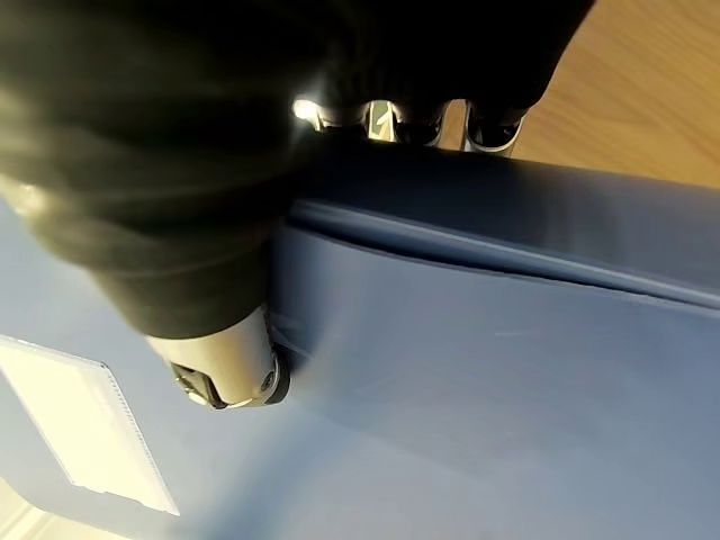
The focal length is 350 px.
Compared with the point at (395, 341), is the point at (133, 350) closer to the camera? No
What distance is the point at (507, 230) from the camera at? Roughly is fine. Around 79 millimeters.
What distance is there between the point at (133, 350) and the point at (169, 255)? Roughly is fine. Somewhere around 81 millimeters.
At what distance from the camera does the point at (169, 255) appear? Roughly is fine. Maybe 71 millimeters.
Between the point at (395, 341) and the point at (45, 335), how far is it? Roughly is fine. I get 141 millimeters.
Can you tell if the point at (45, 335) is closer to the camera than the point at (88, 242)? No
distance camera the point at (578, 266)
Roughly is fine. 74 millimeters.
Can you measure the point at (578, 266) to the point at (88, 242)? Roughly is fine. 99 millimeters or so.
